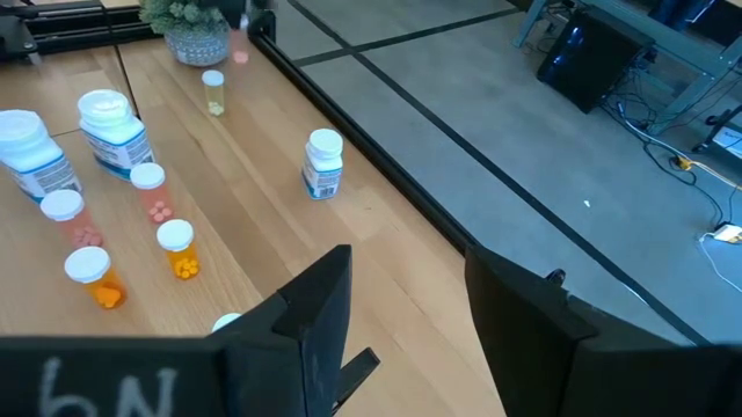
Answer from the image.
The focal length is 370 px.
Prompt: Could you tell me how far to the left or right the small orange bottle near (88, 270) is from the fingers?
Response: 0.215 metres to the left

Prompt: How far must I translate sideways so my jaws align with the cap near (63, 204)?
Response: 0.257 metres to the left

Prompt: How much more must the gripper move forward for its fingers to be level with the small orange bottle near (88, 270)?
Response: 0.137 metres

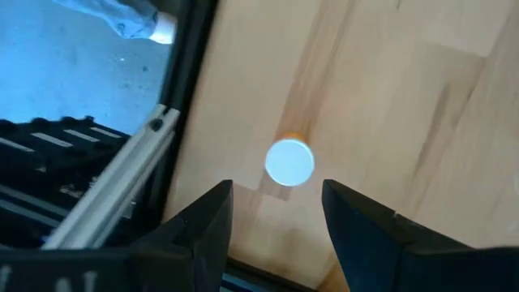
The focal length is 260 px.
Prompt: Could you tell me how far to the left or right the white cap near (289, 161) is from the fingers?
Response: 0.006 metres to the right

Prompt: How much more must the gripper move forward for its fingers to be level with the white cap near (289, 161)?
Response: 0.036 metres

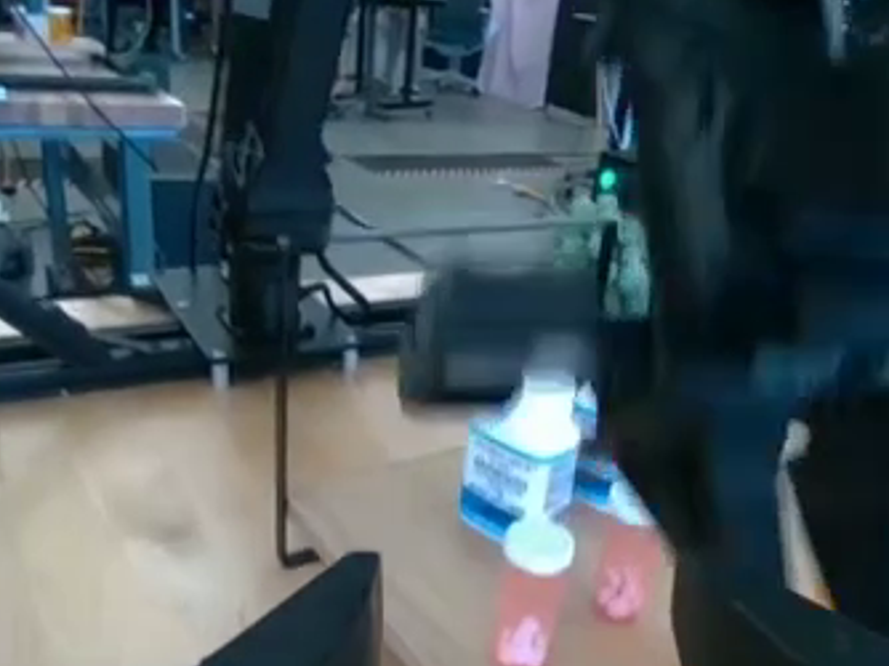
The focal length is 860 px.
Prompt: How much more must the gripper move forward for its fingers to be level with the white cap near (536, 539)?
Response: 0.201 metres

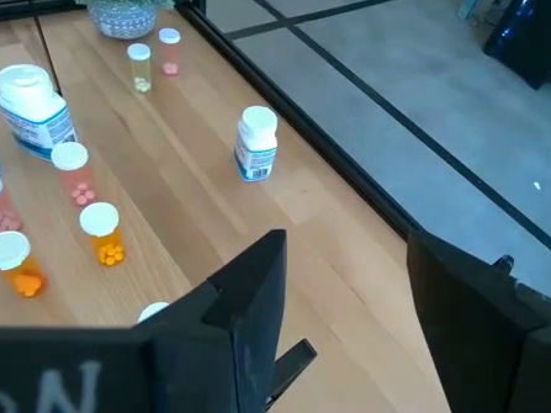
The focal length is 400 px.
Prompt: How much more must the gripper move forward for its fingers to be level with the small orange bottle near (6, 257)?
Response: 0.137 metres

